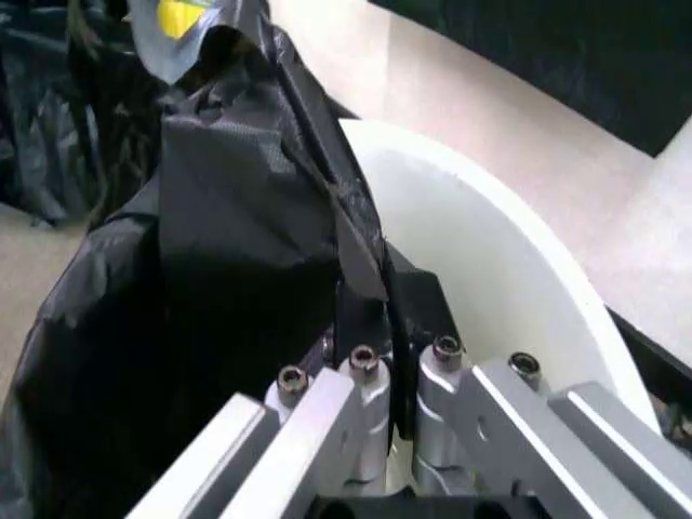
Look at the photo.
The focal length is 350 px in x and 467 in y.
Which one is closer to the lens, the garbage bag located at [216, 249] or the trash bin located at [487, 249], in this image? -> The garbage bag
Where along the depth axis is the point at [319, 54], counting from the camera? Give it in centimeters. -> 55.4 centimeters
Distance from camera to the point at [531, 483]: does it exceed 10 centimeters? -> No
